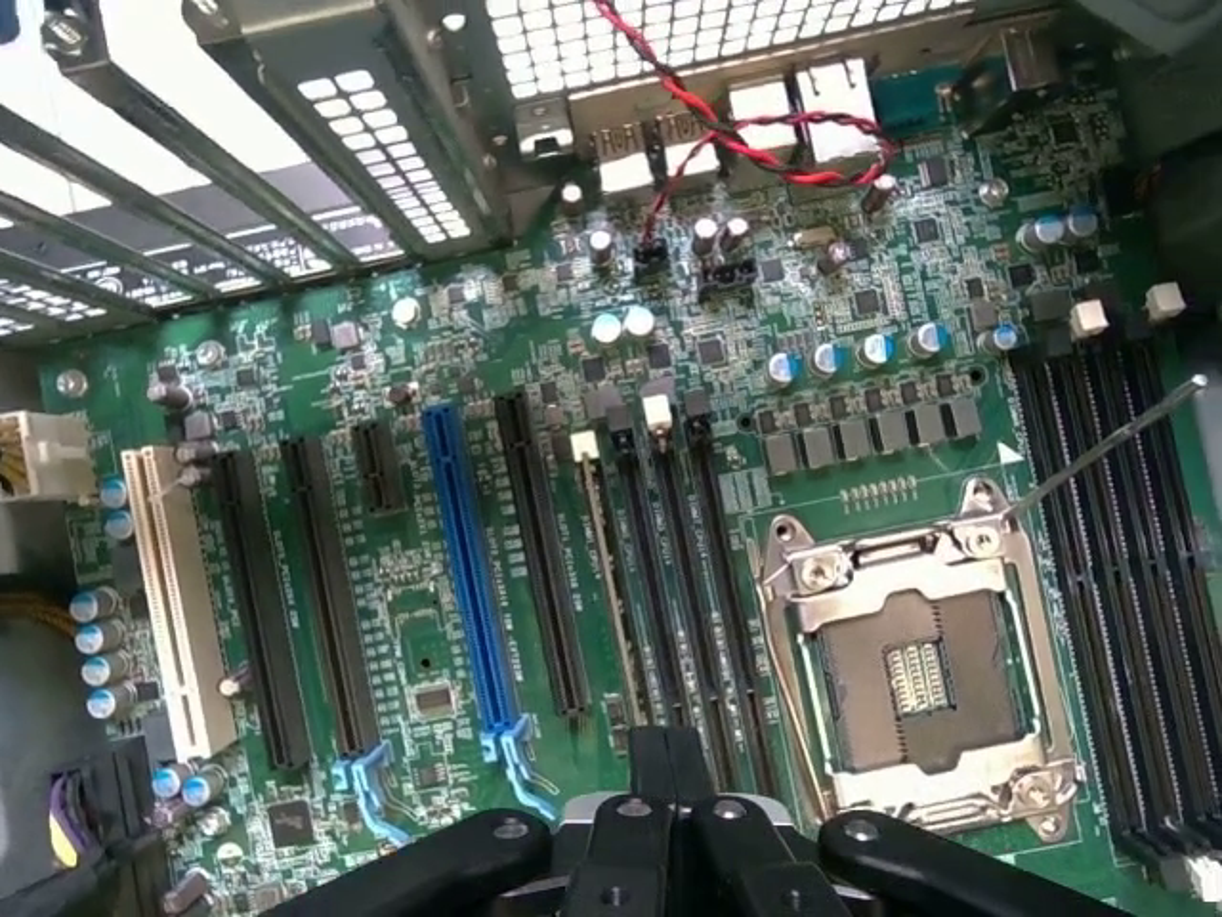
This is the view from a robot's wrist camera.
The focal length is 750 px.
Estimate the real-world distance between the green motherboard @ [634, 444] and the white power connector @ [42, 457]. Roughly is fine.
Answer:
They're about 16 cm apart.
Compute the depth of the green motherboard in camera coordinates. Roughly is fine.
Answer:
Close to 20 cm.
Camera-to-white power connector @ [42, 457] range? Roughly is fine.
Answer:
20 cm.
